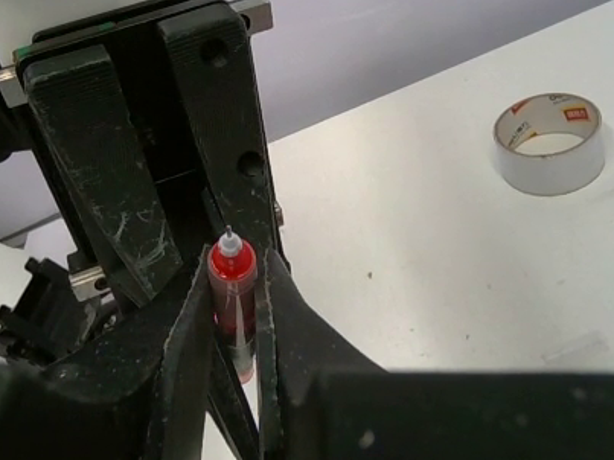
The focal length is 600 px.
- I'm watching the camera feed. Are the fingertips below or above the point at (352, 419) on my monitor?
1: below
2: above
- 2
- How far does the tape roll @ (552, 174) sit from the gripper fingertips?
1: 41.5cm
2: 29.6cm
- 1
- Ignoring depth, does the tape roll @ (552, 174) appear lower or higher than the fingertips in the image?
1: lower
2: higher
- 2
